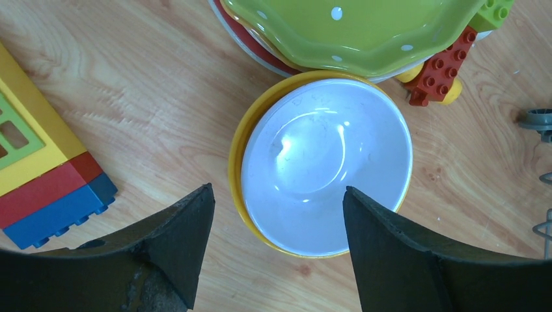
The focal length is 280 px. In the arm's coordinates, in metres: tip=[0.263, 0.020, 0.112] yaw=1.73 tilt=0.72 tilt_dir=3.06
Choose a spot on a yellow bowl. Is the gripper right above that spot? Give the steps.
Yellow bowl: at (234, 178)
Going straight down, the gripper lands at: (269, 178)
Offset right in the picture ≈ -0.021 m
Offset up in the picture ≈ 0.001 m
Picture right, in the arm's axes = (cos(yaw), sin(yaw)) = (cos(1.73), sin(1.73)) = (-0.159, 0.987)
Picture up, in the arm's axes = (-sin(yaw), cos(yaw)) = (-0.987, -0.159)
Move = offset right * picture right + offset up * picture up = -0.021 * (-0.159, 0.987) + 0.001 * (-0.987, -0.159) = (0.002, -0.021) m
Target = tip + move = (0.263, 0.020) + (0.002, -0.021) = (0.265, -0.001) m
Distance to move = sqrt(0.002^2 + (-0.021)^2) = 0.021 m
Lined up (within 0.02 m)? 0.021 >= 0.02, so no
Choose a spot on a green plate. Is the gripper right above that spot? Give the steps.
Green plate: at (362, 37)
Going straight down, the gripper lands at: (269, 178)
Offset right in the picture ≈ 0.061 m
Offset up in the picture ≈ 0.088 m
Picture right, in the arm's axes = (cos(yaw), sin(yaw)) = (cos(1.73), sin(1.73)) = (-0.159, 0.987)
Picture up, in the arm's axes = (-sin(yaw), cos(yaw)) = (-0.987, -0.159)
Move = offset right * picture right + offset up * picture up = 0.061 * (-0.159, 0.987) + 0.088 * (-0.987, -0.159) = (-0.097, 0.046) m
Target = tip + move = (0.263, 0.020) + (-0.097, 0.046) = (0.166, 0.066) m
Distance to move = sqrt((-0.097)^2 + 0.046^2) = 0.107 m
Lined up (within 0.02 m)? 0.107 >= 0.02, so no
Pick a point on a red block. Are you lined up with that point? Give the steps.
Red block: at (73, 175)
Going straight down, the gripper lands at: (269, 178)
Offset right in the picture ≈ -0.128 m
Offset up in the picture ≈ -0.005 m
Picture right, in the arm's axes = (cos(yaw), sin(yaw)) = (cos(1.73), sin(1.73)) = (-0.159, 0.987)
Picture up, in the arm's axes = (-sin(yaw), cos(yaw)) = (-0.987, -0.159)
Move = offset right * picture right + offset up * picture up = -0.128 * (-0.159, 0.987) + (-0.005) * (-0.987, -0.159) = (0.025, -0.126) m
Target = tip + move = (0.263, 0.020) + (0.025, -0.126) = (0.288, -0.106) m
Distance to move = sqrt(0.025^2 + (-0.126)^2) = 0.128 m
Lined up (within 0.02 m)? 0.128 >= 0.02, so no
